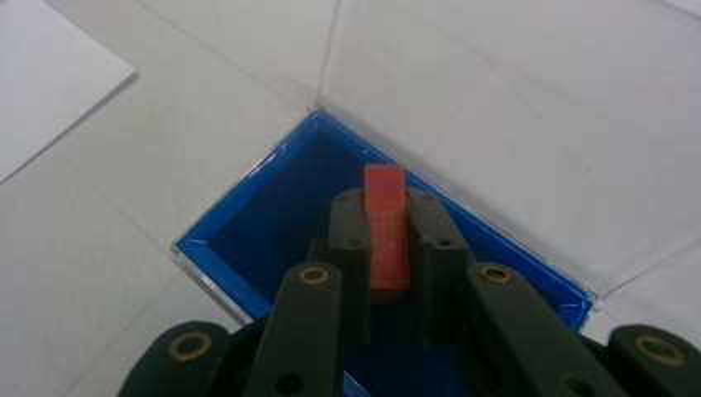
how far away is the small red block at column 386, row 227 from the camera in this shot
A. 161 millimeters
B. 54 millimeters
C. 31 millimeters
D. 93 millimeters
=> D
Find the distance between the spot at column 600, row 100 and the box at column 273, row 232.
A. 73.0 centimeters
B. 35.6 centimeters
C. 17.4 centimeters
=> C
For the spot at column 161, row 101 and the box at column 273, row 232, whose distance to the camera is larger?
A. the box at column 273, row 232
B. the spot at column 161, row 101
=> B
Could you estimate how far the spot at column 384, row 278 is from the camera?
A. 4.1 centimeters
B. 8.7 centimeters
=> B
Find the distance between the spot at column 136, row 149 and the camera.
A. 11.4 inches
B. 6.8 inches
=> B
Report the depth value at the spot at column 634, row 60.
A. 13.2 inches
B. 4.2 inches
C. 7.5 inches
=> C
